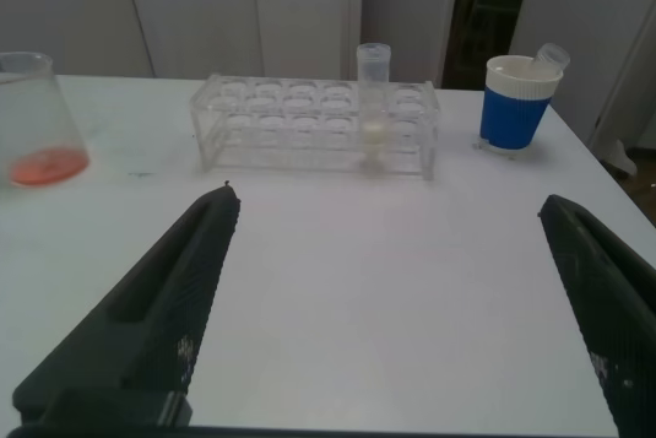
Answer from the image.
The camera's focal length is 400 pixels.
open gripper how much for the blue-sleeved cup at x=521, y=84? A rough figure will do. Approximately 6 cm
